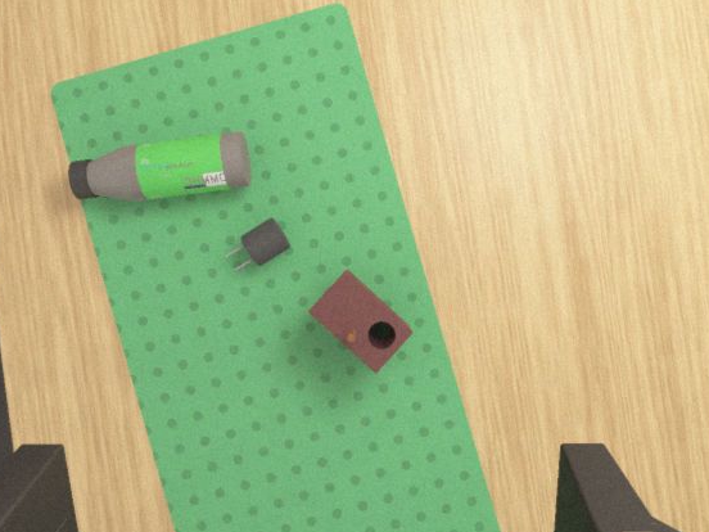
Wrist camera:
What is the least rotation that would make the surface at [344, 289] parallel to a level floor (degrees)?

0

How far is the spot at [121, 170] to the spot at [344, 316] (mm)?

200

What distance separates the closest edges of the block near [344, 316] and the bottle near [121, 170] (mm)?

100

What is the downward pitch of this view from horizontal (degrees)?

89

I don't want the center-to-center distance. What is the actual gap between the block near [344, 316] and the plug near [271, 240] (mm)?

45

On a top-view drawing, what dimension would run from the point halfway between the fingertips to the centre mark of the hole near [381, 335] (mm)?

23

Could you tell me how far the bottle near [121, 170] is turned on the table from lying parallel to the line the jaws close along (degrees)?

7

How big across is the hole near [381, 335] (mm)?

20

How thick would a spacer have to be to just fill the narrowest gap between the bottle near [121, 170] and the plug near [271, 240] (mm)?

29

